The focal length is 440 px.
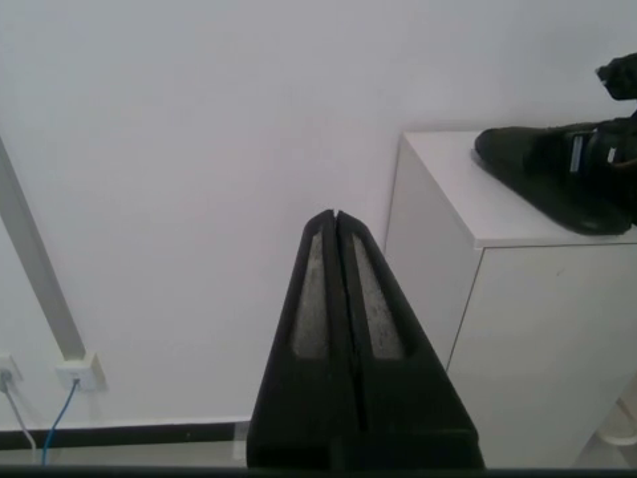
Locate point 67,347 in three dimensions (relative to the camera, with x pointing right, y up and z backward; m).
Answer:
(-0.377, -0.162, -0.637)

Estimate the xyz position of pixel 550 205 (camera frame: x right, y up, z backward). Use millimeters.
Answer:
(179, 26, -345)

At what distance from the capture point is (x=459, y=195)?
0.37 meters

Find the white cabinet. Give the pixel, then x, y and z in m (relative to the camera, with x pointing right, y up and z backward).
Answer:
(447,173), at (0.119, 0.061, -0.411)

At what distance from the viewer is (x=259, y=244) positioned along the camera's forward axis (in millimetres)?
577

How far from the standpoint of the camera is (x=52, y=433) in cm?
76.6

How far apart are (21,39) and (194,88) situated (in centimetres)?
16.9

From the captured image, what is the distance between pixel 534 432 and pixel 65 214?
0.60 m

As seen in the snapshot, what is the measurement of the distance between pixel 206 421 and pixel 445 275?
23.32 inches

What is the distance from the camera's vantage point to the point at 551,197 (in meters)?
0.35

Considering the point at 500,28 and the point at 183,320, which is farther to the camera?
the point at 183,320

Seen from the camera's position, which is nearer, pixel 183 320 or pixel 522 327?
pixel 522 327

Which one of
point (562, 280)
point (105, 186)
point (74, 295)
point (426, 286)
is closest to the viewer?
point (562, 280)

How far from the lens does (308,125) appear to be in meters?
0.49

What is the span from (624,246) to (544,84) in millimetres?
244

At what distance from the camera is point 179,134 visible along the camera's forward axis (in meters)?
0.48

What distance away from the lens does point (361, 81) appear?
474 mm

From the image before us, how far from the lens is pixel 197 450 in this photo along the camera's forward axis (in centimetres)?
79.9
